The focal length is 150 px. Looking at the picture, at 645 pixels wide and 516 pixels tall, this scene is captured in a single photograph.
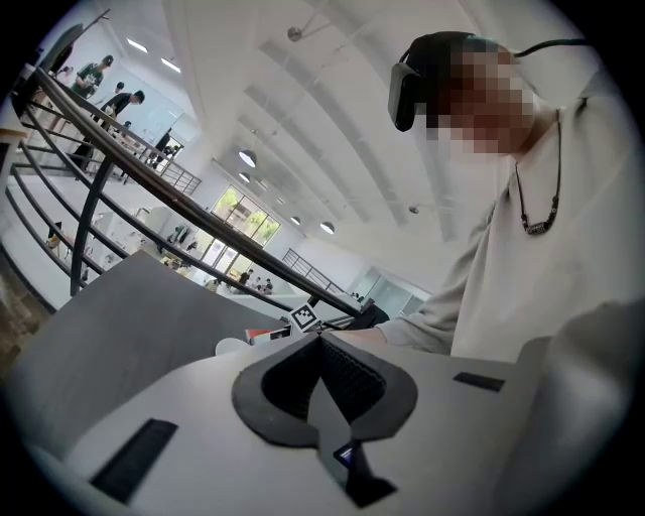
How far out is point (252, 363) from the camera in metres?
0.065

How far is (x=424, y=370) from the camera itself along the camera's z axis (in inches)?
2.29

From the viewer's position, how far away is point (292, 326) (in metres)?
0.384

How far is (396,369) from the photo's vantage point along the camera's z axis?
61mm

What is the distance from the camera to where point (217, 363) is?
0.204 ft

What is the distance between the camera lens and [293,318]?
0.392 m

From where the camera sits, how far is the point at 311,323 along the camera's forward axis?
389 millimetres

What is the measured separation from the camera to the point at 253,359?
2.67 inches

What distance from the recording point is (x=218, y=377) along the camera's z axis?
55 millimetres
